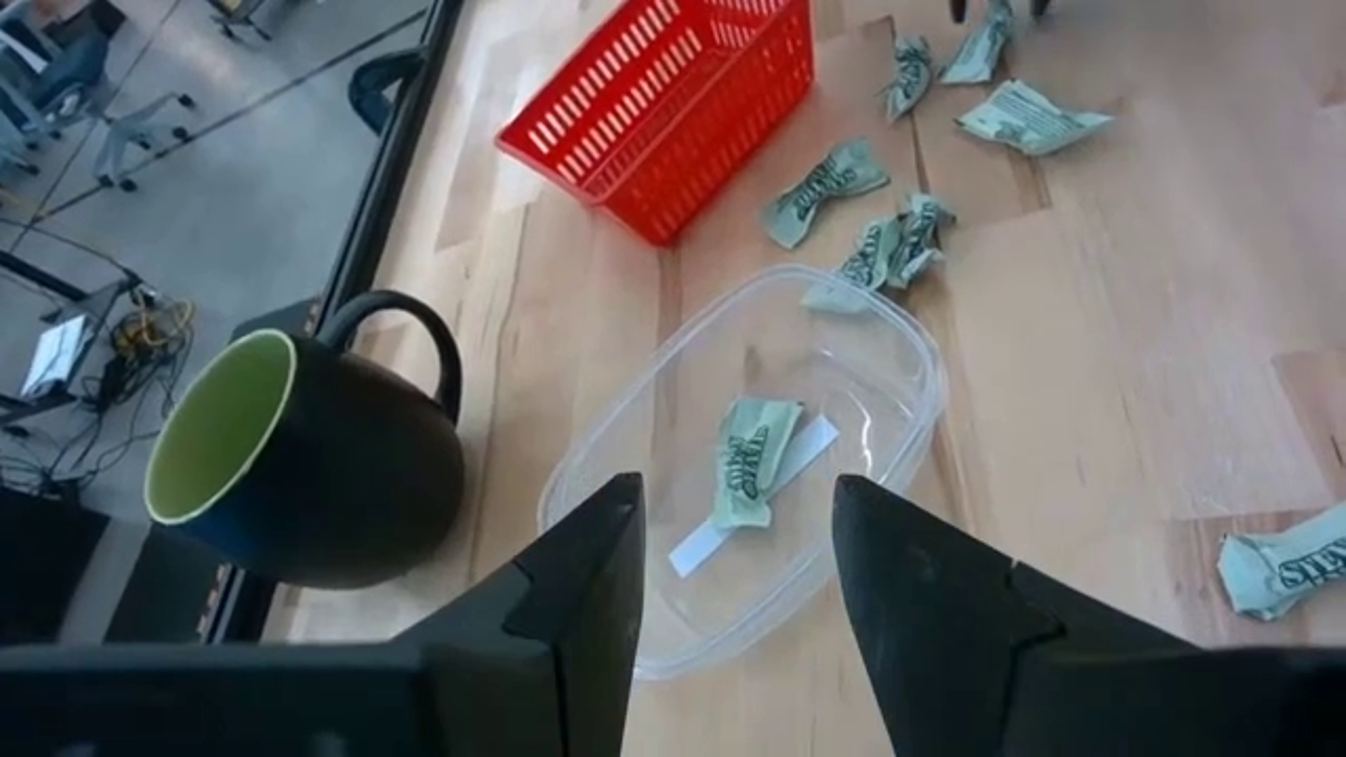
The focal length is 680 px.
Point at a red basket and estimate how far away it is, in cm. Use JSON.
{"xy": [642, 158], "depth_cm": 30.5}
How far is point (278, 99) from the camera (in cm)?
307.9
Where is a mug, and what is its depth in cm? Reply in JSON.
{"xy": [306, 459], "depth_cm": 25.4}
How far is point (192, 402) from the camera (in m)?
0.289
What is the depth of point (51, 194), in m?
3.437
